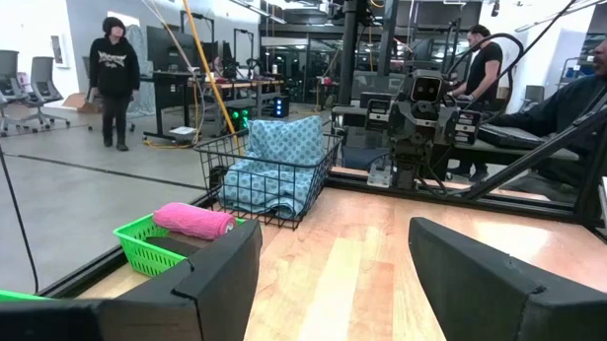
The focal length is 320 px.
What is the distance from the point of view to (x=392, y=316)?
0.35 meters

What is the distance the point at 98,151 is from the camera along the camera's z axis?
3887 mm

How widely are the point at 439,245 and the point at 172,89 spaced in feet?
15.73

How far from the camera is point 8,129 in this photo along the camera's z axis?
4.34 metres

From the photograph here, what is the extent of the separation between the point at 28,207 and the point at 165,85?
2336 millimetres

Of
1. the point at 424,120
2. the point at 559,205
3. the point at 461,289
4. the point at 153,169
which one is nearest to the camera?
the point at 461,289

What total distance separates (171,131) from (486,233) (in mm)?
4390

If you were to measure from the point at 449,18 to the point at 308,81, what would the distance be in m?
2.24

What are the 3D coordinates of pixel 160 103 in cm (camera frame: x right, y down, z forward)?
(-191.6, -89.2, 429.6)

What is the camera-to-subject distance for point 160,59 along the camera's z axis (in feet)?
13.54

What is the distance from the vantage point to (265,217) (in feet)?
1.90

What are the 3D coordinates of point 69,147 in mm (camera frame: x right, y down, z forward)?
(-2892, -286, 3954)

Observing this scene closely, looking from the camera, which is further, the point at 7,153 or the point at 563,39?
the point at 563,39

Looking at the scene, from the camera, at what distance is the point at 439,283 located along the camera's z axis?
8.7 cm

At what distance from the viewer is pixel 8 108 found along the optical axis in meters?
4.42

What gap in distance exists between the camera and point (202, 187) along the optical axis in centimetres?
299.3

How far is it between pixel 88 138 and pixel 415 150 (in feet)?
16.23

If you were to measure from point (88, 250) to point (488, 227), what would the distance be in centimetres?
213.2

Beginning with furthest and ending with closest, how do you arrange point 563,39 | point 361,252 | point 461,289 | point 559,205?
point 563,39, point 559,205, point 361,252, point 461,289

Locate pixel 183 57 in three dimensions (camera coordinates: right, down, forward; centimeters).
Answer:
(-158.8, -149.2, 423.4)

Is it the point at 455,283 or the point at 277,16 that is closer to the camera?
the point at 455,283

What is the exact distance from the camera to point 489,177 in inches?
26.46

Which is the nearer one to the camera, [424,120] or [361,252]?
[361,252]
